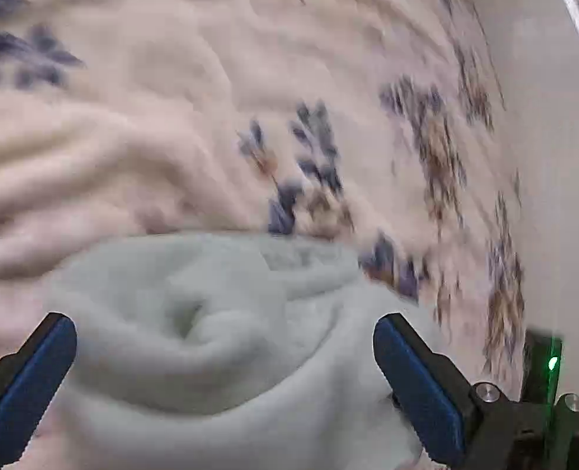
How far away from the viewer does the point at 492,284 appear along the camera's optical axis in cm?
59.8

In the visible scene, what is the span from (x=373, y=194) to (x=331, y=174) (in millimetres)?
65

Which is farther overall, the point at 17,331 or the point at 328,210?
the point at 328,210

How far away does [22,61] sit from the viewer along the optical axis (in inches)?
6.42

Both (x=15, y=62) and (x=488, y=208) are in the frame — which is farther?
(x=488, y=208)

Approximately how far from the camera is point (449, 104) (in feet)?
1.693

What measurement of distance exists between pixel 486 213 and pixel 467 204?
9.5 cm

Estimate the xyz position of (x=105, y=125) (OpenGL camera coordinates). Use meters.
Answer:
(-0.115, 0.069, -0.198)

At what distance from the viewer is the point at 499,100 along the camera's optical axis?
0.760 meters

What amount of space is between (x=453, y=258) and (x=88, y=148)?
47.3cm

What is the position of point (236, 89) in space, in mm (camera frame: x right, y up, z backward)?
(-40, 116, -267)

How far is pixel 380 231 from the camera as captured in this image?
374 millimetres

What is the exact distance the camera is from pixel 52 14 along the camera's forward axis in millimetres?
173

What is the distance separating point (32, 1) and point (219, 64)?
0.157m

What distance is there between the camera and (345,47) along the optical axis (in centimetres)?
36.2

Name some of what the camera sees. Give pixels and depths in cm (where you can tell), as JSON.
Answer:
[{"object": "cream blanket", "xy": [104, 75], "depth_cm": 20.1}, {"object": "pants", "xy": [222, 375]}]

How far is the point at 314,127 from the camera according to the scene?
320 millimetres

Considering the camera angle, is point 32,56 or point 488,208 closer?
point 32,56
